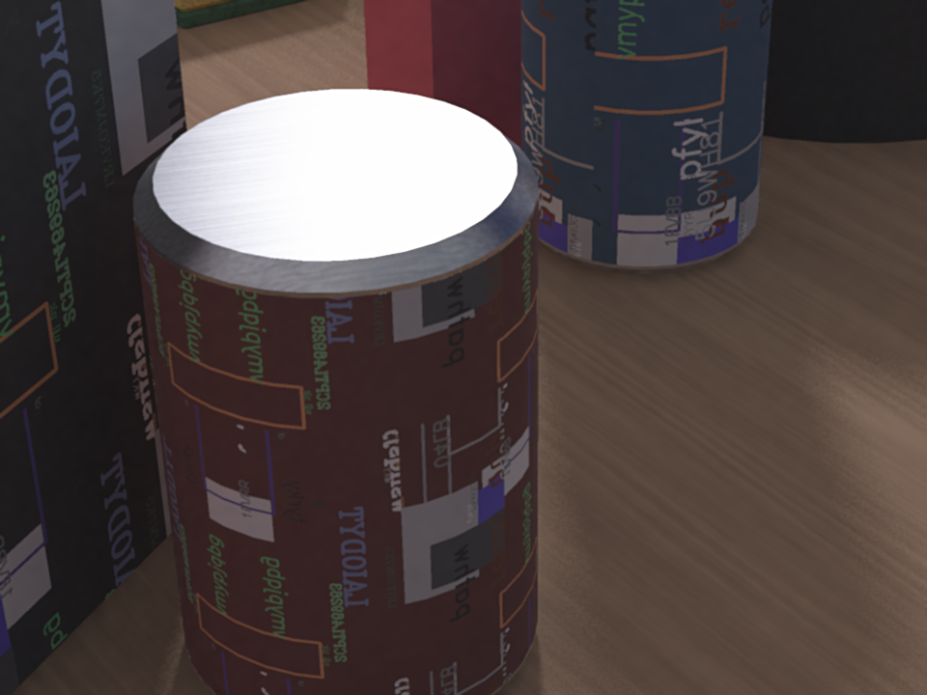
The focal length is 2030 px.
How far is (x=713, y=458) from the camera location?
47.9 cm

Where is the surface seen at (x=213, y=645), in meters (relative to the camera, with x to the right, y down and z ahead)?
(-0.049, 0.058, 0.398)

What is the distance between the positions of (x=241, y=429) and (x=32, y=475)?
6.3cm

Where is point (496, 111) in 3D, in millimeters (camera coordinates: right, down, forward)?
(10, -69, 593)

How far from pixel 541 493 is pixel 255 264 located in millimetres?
144

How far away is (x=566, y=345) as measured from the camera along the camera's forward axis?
1.710ft

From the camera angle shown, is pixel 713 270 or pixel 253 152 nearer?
pixel 253 152

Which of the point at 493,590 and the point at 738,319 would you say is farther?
the point at 738,319

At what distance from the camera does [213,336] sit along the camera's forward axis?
35.2 cm

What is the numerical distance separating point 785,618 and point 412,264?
136 millimetres

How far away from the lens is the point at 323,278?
341mm

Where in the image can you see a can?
(347, 393)

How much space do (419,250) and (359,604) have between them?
0.239ft

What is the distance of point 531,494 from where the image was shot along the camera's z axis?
15.58 inches

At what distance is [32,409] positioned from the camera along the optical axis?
1.301ft

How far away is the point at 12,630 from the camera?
408 millimetres

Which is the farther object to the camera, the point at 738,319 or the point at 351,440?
the point at 738,319

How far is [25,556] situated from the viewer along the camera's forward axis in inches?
15.99
